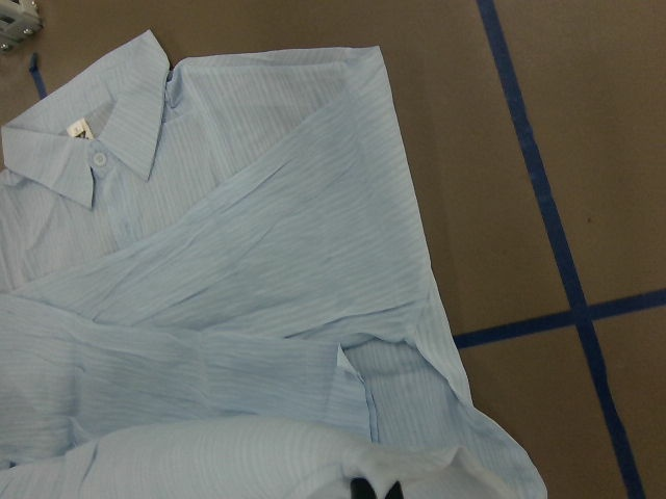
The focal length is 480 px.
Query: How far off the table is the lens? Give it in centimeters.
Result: 34.3
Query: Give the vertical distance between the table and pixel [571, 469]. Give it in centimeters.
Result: 0.0
